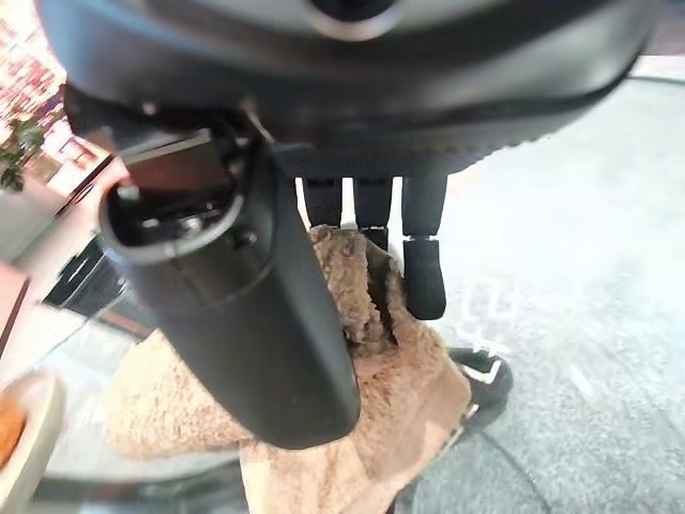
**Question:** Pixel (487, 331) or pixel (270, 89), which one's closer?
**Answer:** Pixel (270, 89)

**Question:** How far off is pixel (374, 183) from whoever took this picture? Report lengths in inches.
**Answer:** Approx. 5.1 inches

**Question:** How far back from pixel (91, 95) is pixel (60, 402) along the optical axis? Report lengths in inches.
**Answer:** Approx. 9.8 inches

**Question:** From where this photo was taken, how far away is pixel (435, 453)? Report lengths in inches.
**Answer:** Approx. 4.7 inches

